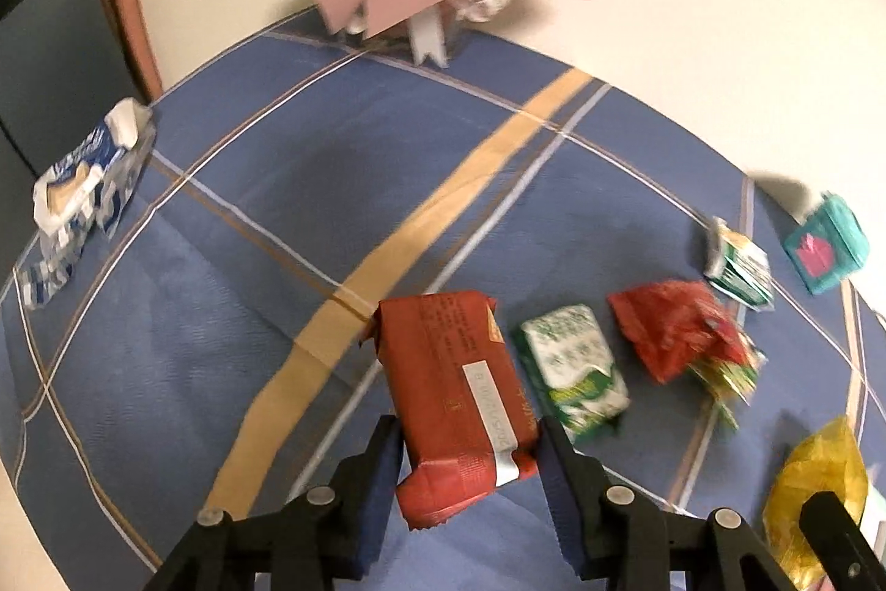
If the arm slides the crumpled red wrapper to the left in the image, does that move it toward or away from the red-orange snack pack near <458, 393>?
(A) away from
(B) toward
Answer: B
If the crumpled red wrapper is ranked as more distant from the camera than the red-orange snack pack near <458, 393>, is that ranking correct or wrong?
(A) correct
(B) wrong
Answer: A
If the red-orange snack pack near <458, 393> is towed to the left on screen, is it being pulled toward the crumpled red wrapper?
(A) yes
(B) no
Answer: B
